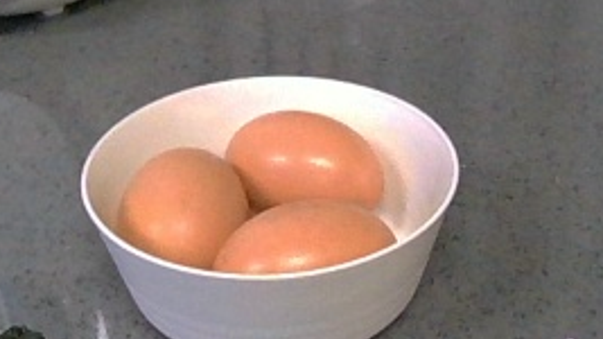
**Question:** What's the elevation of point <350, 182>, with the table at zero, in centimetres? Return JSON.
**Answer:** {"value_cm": 3.3}

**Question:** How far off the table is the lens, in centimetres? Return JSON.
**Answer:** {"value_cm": 19.7}

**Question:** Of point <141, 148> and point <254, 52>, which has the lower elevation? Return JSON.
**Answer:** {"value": "point <254, 52>"}

